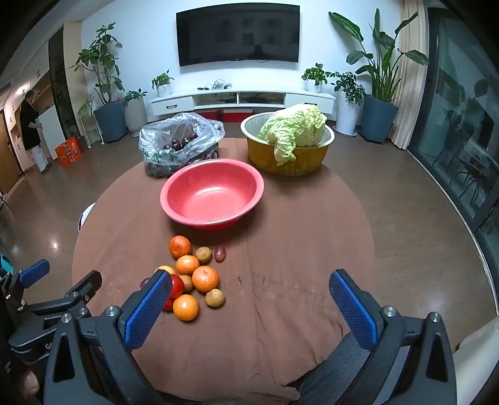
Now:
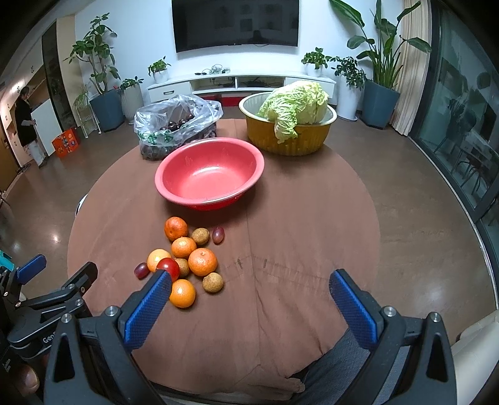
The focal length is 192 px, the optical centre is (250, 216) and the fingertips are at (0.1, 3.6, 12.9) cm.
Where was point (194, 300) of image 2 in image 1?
[197, 314]
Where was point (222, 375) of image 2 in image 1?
[222, 383]
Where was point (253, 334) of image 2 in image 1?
[252, 345]
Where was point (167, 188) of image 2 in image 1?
[172, 207]
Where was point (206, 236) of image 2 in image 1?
[209, 254]
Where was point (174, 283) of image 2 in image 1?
[179, 298]
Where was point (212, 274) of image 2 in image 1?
[214, 290]
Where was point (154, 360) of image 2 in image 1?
[157, 369]
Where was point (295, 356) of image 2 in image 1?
[291, 366]
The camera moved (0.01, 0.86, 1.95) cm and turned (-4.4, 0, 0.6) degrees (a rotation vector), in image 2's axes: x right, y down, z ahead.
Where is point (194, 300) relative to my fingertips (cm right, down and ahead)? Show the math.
In image 1: (197, 314)
Lens distortion: too large to triangulate
Depth by eye ≈ 21.5 cm
Right of the camera ≈ -7.0 cm
Down from the camera ≈ 10.5 cm
Offset = (right, down, depth) - fingertips = (-7.0, 10.5, 21.5) - (0.1, 3.6, 12.9) = (-7.1, 6.9, 8.6) cm
Between the fingers? no
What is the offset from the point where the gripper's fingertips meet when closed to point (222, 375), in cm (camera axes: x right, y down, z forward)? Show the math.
In image 1: (222, 383)
Lens distortion: too large to triangulate
Depth by eye ≈ 16.4 cm
Right of the camera ≈ -3.2 cm
Down from the camera ≈ 18.6 cm
Offset = (right, down, depth) - fingertips = (-3.2, 18.6, 16.4) - (0.1, 3.6, 12.9) = (-3.3, 15.0, 3.5) cm
Between the fingers? no
